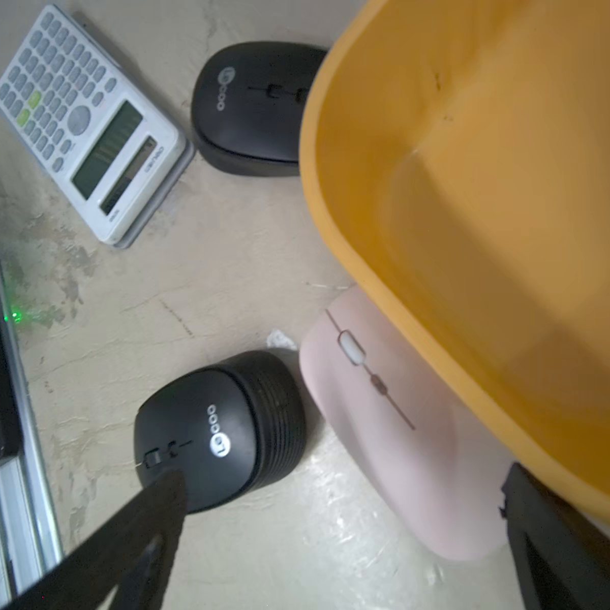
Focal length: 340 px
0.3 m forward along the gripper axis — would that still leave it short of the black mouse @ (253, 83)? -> No.
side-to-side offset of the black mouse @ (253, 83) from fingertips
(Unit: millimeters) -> Left by 45 mm.
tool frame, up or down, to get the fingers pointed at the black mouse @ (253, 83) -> Up.
